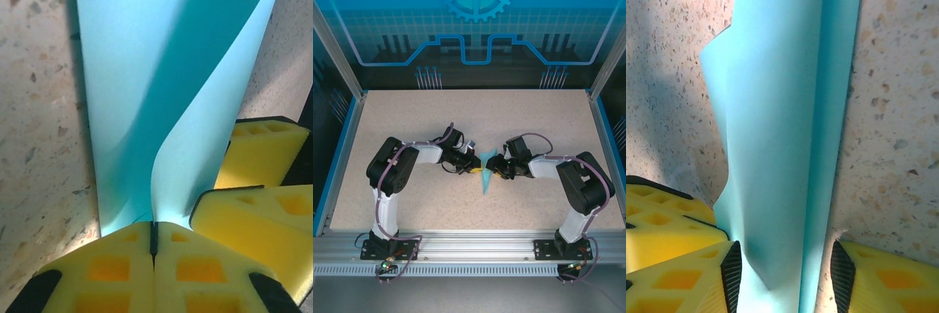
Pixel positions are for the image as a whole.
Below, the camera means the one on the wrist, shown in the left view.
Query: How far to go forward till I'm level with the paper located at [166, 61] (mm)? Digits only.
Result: 14
